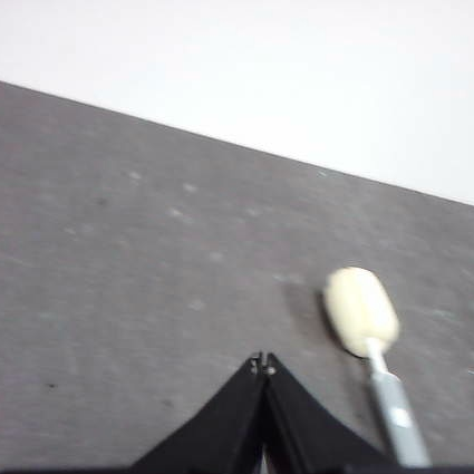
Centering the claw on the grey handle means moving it 10.0 centimeters to the right and 16.2 centimeters down.
